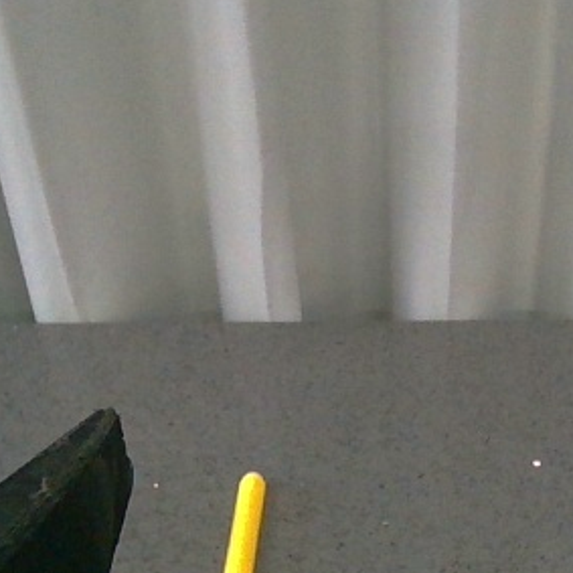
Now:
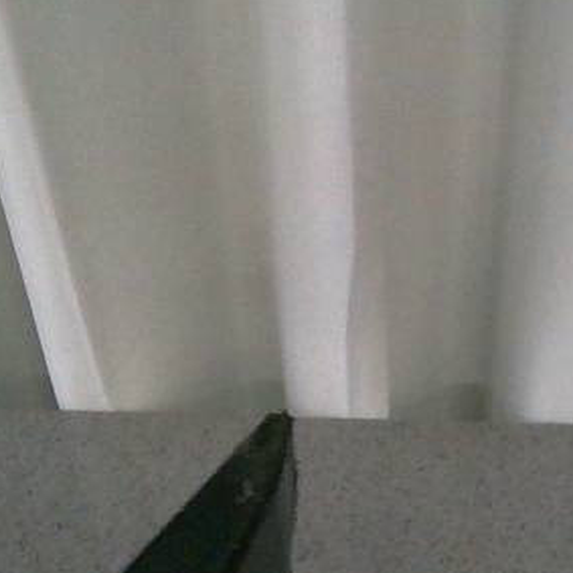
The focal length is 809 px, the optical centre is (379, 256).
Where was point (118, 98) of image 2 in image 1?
[82, 62]
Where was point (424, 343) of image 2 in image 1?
[330, 262]
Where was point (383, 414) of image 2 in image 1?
[296, 315]
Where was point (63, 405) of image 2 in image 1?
[40, 318]
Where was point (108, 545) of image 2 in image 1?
[76, 405]
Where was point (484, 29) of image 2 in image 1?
[358, 6]
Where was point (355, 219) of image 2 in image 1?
[262, 149]
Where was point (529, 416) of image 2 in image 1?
[414, 316]
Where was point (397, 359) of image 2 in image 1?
[308, 273]
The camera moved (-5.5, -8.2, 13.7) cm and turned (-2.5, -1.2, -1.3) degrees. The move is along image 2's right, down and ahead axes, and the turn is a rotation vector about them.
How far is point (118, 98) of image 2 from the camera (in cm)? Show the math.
Match in image 1: (82, 62)
Lens distortion: small
Corrected for the turn = (82, 62) rotated by (2.5, 1.2, 1.3) degrees = (103, 19)
Disparity in y = 19 - 98 = -79 px
Pixels from centre = 19 - 256 = -237 px
Depth = (focal length * move down - pixels from centre * move ahead) / disparity = (809 * (-8.2) - (-237) * 13.7) / (-79) = (-6633.8 - (-3246.9)) / (-79) = -3386.9 / (-79) = 42.9 cm
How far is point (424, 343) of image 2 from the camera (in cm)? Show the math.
Match in image 1: (330, 262)
Lens distortion: small
Corrected for the turn = (330, 262) rotated by (2.5, 1.2, 1.3) degrees = (347, 226)
Disparity in y = 226 - 343 = -117 px
Pixels from centre = 226 - 256 = -30 px
Depth = (focal length * move down - pixels from centre * move ahead) / disparity = (809 * (-8.2) - (-30) * 13.7) / (-117) = (-6633.8 - (-411)) / (-117) = -6222.8 / (-117) = 53.2 cm
